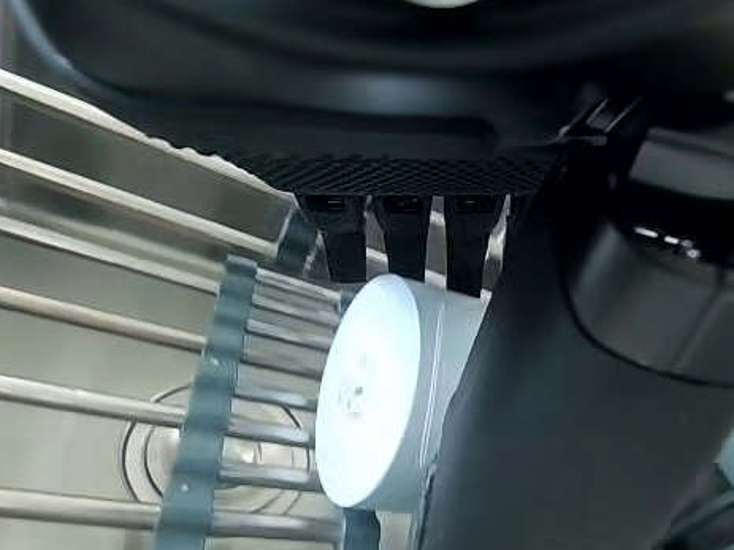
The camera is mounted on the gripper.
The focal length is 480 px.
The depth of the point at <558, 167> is 62 millimetres.
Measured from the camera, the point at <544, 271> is 58 millimetres away.
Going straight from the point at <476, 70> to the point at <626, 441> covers 48 millimetres.
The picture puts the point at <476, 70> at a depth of 45 millimetres.
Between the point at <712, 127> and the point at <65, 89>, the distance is 356 millimetres.
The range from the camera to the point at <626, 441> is 57 millimetres.
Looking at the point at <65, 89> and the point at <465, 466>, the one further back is the point at <65, 89>.
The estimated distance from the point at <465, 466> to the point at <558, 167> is 47 millimetres.
